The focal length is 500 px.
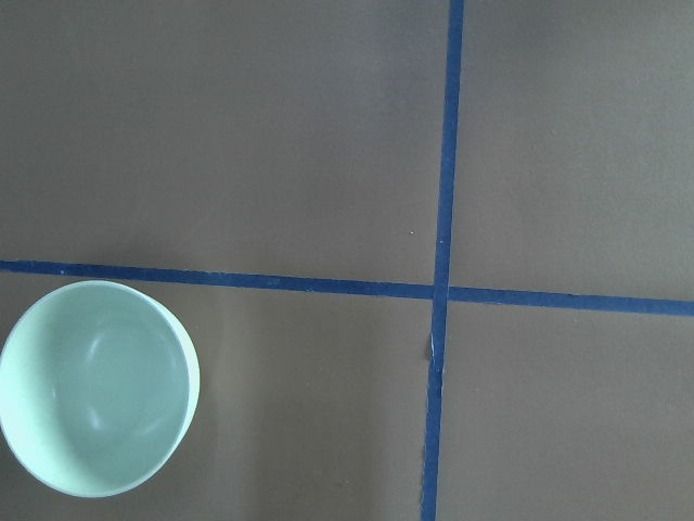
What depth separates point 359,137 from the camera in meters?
0.364

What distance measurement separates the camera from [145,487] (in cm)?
37.0

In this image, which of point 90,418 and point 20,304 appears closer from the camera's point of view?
point 90,418

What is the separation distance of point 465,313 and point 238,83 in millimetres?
238

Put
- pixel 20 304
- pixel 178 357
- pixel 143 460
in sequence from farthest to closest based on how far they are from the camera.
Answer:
1. pixel 20 304
2. pixel 178 357
3. pixel 143 460

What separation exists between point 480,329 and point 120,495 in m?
0.291

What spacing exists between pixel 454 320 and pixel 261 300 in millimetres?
139

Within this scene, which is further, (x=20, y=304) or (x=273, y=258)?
(x=20, y=304)

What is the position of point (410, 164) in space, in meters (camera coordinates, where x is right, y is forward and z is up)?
(0.044, 0.358, 0.067)

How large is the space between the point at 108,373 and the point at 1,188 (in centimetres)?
17.4

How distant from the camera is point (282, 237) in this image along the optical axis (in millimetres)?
366

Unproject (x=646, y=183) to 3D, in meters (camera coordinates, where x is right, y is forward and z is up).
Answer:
(0.202, 0.339, 0.051)

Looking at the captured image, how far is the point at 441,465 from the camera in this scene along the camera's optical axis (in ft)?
1.126

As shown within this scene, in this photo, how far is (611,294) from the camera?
1.106 feet

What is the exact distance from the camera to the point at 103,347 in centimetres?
36.9

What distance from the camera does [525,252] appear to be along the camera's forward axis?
345 mm

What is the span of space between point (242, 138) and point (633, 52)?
283mm

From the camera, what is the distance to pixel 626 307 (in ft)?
1.100

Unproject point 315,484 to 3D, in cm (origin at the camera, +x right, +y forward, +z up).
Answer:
(-2.3, 35.3, -15.9)

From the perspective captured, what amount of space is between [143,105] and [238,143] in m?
0.082

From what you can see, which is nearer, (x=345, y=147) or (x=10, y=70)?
(x=345, y=147)

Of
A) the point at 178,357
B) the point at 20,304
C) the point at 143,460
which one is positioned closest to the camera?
the point at 143,460

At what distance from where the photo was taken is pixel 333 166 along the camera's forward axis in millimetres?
365
